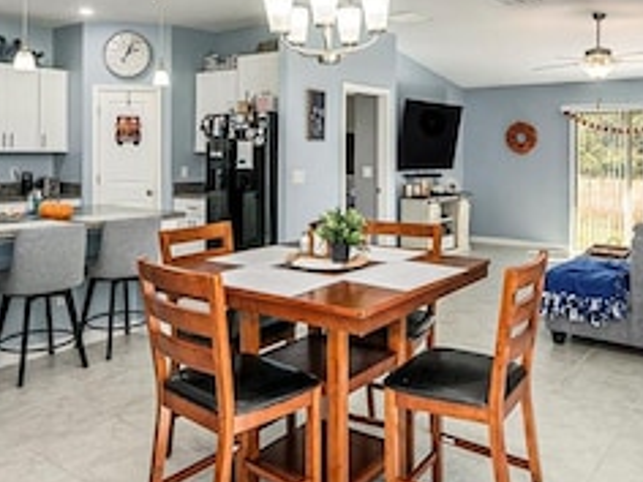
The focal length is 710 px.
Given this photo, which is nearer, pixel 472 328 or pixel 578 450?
pixel 578 450

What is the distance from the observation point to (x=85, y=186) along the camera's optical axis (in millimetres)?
6789

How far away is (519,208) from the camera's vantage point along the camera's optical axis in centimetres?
948

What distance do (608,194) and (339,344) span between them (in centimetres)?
754

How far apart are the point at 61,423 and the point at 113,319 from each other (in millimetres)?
1276

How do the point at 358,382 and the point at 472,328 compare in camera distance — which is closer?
the point at 358,382

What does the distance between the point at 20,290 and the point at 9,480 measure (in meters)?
1.24

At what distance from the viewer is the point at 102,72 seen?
22.1ft

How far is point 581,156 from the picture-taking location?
352 inches

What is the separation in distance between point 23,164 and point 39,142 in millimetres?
361

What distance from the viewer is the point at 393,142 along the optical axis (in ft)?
23.6

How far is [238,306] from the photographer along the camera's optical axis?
7.90ft

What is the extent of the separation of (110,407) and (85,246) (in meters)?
1.04

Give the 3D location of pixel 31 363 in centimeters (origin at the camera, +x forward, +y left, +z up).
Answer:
(431, 168, -68)

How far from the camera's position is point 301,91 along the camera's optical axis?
612 cm

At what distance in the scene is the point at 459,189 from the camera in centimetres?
961

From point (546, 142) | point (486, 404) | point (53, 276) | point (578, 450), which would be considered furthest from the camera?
point (546, 142)

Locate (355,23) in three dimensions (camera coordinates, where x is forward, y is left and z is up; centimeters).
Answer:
(286, -14, 92)

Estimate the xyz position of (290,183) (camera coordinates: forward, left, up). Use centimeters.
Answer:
(613, 26, 53)

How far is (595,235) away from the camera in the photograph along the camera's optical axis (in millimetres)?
9035

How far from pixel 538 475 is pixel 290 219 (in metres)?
4.12

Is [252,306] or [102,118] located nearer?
[252,306]

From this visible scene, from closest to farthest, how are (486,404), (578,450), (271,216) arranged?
(486,404)
(578,450)
(271,216)
